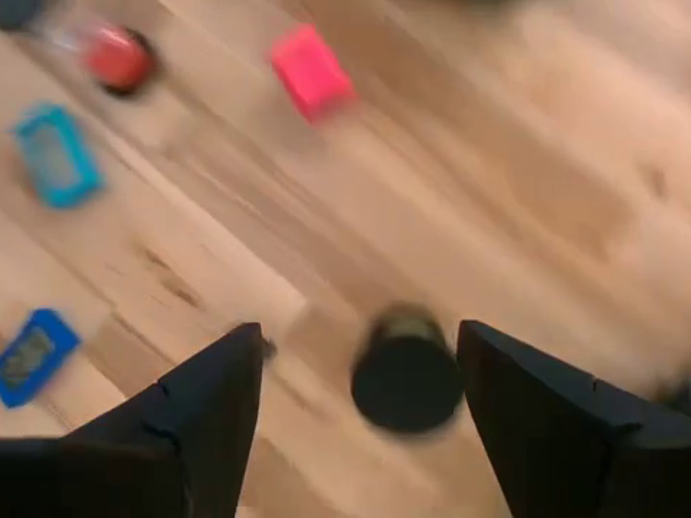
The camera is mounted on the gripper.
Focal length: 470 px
### Tell me the distance from the viewpoint to the point at 654,320. Use centimeters. Roughly is fine. Just the number.
27

### Check: the point at 372,33 nearer than 20 cm to camera? Reply YES or NO.
NO

### Estimate, in the real 3D scene, the distance from the point at 307,213 to the point at 150,56. Use centimeters. Roughly is fine. Just the number.
15

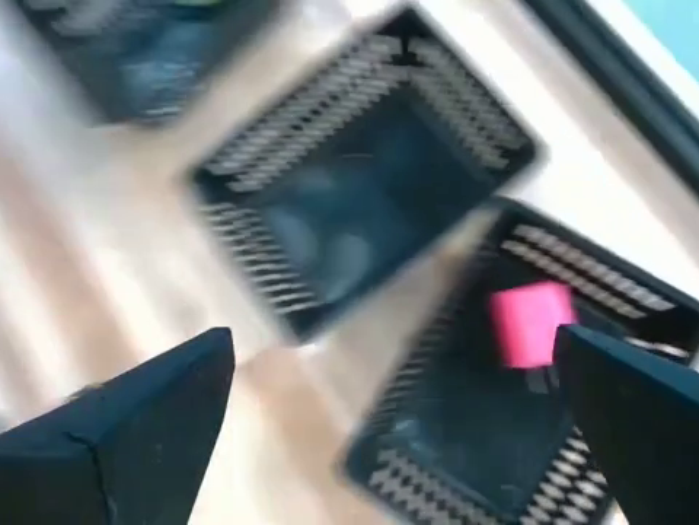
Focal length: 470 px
### Tell me the distance from the viewpoint to the point at 446,286. Use centimeters. Roughly is fine. Just the number.
28

### Check: the point at 139,194 nearer than 70 cm to camera? Reply YES or NO.
YES

### Estimate, in the real 3D scene, the distance from the point at 446,286 to the point at 393,229. Use centimeters. Roughly is fine. Just the number.
5

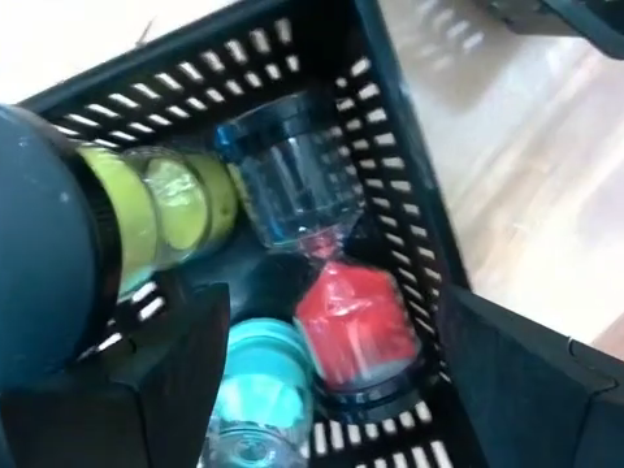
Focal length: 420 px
### Tell me the distance from the viewpoint to the point at 173,328. Use centimeters. Roughly is fine. Just the number.
8

### Check: the point at 35,290 nearer than 3 cm to camera? Reply YES or NO.
NO

### Estimate, in the real 3D scene, the distance from the point at 346,300 to the point at 315,300. Use centimeters. Roughly is fine. Just the number.
1

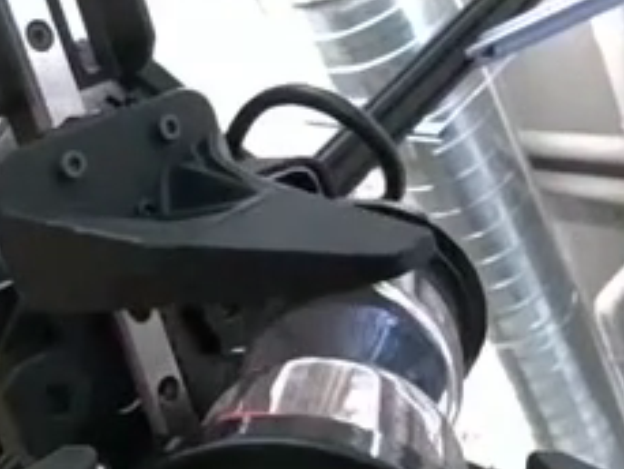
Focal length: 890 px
### Tell me the distance from the viewpoint to the point at 14,25. Use centimeters. Roughly is fine. Just the number.
19

### Check: the point at 254,244 nearer than 30 cm to camera? Reply YES or NO.
YES

### Estimate, in the real 3D scene, the distance from the point at 238,290 to the point at 80,219. Use centimeters. Roughly is fine. Just the number.
3

